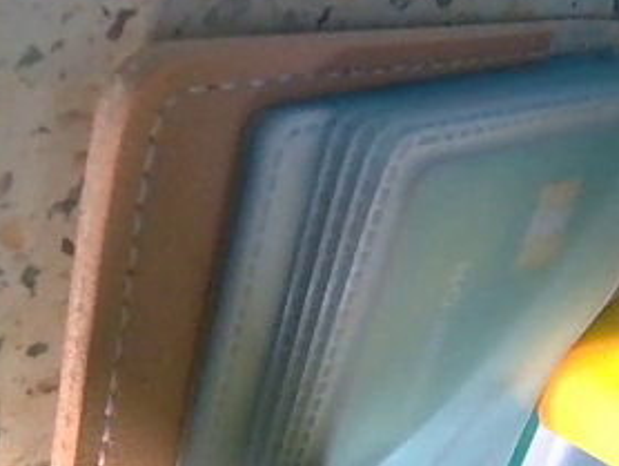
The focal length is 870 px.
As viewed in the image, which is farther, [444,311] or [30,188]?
[444,311]

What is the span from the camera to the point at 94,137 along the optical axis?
0.215 ft

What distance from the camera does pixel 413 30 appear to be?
8.0 centimetres

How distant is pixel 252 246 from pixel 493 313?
0.136ft

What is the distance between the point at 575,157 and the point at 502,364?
3.0 centimetres

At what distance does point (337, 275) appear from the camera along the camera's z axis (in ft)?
0.26

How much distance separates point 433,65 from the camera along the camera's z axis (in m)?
0.08

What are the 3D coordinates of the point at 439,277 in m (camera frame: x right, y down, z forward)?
(0.013, 0.005, 0.090)

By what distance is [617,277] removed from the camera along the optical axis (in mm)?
126

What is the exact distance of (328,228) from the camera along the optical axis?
0.249 feet

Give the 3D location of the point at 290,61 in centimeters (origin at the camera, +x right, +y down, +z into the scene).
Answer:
(-0.2, -1.4, 7.0)

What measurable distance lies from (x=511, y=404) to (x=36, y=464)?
2.67 inches

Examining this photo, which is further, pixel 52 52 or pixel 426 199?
pixel 426 199

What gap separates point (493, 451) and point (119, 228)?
8.0cm

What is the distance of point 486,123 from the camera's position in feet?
0.27

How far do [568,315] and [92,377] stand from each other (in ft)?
0.24

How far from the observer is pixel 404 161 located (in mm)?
76

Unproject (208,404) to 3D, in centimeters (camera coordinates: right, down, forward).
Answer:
(-0.9, 1.6, 7.9)

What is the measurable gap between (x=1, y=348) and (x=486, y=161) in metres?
0.05

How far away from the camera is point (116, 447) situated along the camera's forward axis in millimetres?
77
